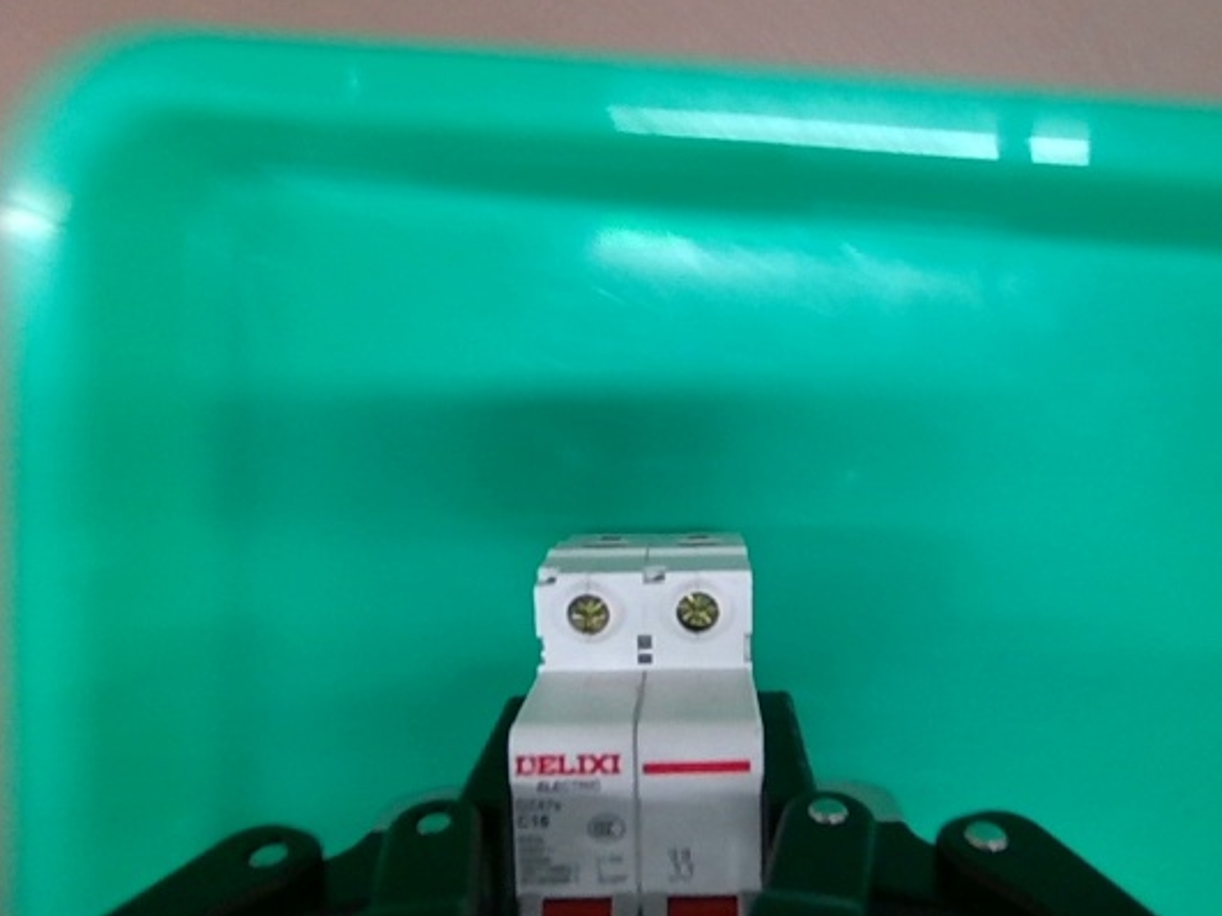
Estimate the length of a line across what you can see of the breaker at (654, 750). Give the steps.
Actual span ≈ 3.6 cm
Edges: (509, 750), (760, 750)
Apparent span = 760 - 509 = 251 px
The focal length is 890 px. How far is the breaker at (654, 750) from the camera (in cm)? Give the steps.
Depth = focal length × actual span / apparent span = 890 × 3.6 / 251 = 12.8 cm
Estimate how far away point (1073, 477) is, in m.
0.204
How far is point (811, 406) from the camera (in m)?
0.203
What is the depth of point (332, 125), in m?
0.175
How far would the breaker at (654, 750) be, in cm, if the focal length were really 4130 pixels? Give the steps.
Depth = focal length × actual span / apparent span = 4130 × 3.6 / 251 = 59.2 cm
